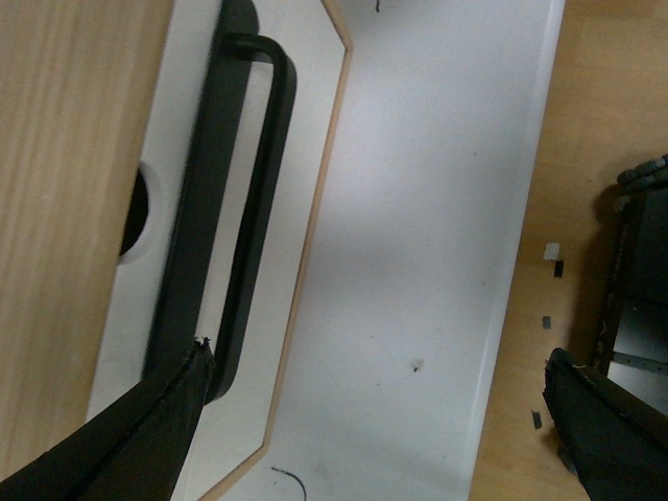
### how far is the handle at [256, 209] away from the gripper tips
Report lengths in millimetres. Just the number. Don't guess: give "unknown" if it isn't shown.
99

